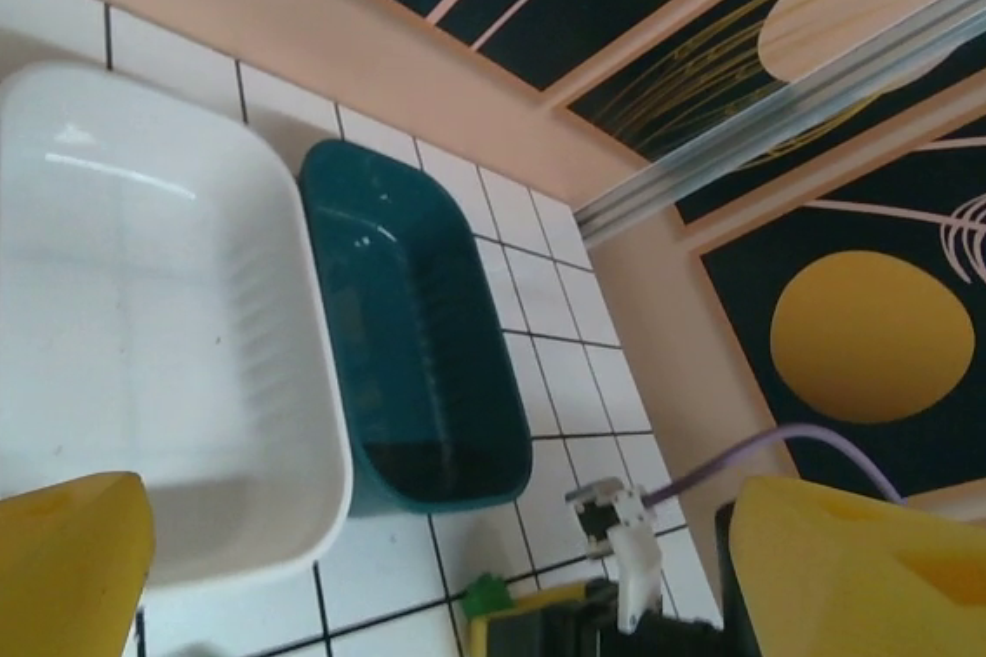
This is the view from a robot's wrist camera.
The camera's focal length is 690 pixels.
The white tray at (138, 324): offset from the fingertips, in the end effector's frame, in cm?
left 15.6; down 11.8; forward 23.6

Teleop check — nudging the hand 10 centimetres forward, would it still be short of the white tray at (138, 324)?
yes

